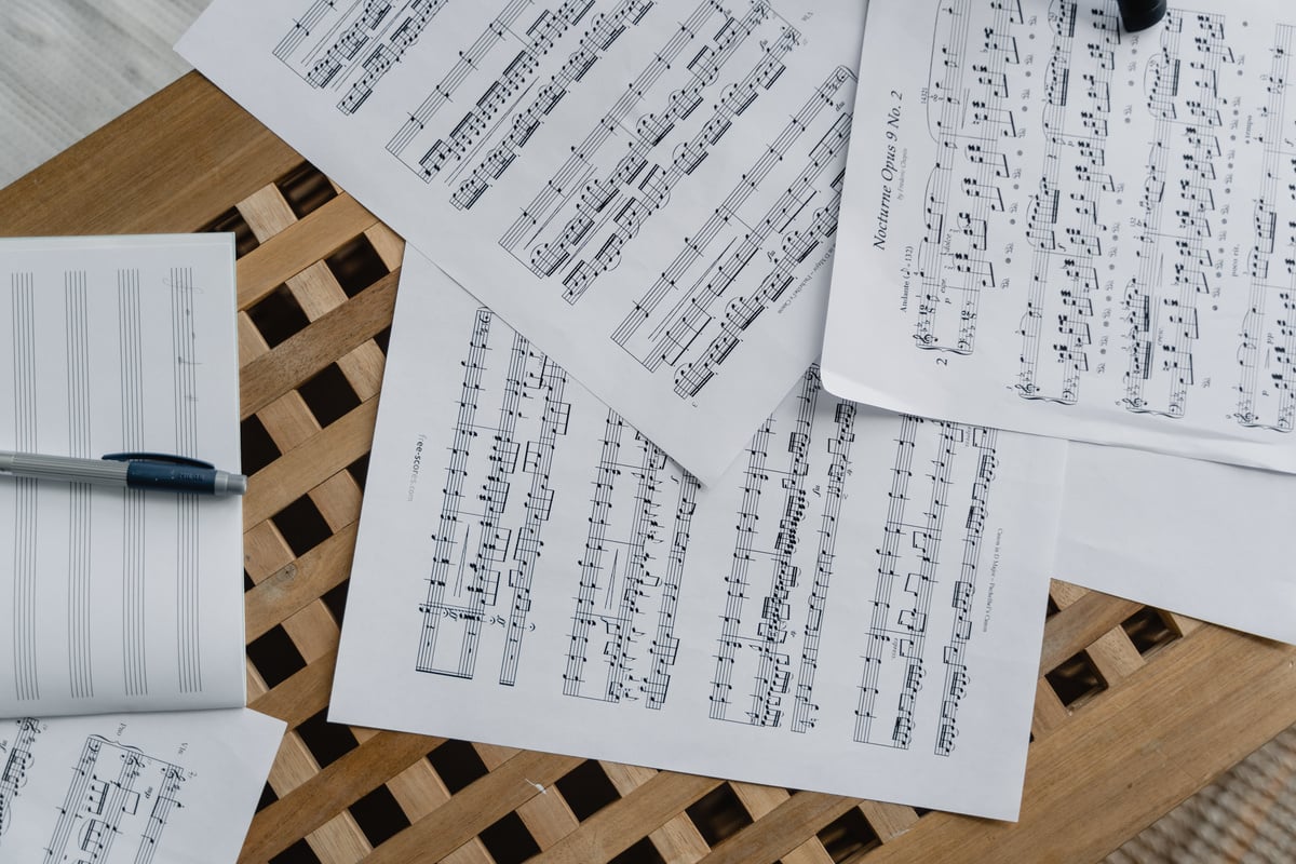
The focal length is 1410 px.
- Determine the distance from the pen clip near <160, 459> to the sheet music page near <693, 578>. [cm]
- 22.5 centimeters.
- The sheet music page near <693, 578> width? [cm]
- 17.8 centimeters.
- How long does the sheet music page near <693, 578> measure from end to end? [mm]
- 288 millimeters.
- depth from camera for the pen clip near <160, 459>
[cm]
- 57.8 centimeters.
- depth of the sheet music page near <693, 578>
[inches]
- 23.5 inches.
